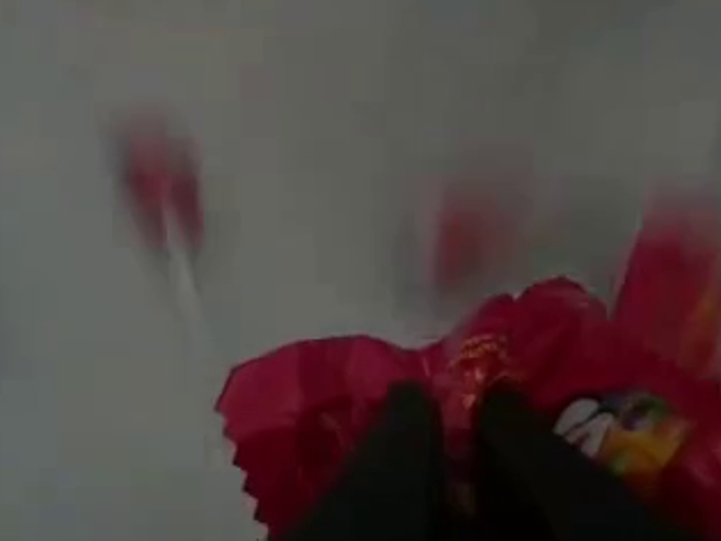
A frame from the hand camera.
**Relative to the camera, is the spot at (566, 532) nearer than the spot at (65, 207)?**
yep

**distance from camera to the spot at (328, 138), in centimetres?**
22.1 cm

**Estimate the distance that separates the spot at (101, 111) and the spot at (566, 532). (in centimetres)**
19.6 cm

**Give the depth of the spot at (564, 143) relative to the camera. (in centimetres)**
22.7 cm

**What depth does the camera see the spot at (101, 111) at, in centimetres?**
22.1 cm

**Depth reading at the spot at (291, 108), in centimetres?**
22.6 cm

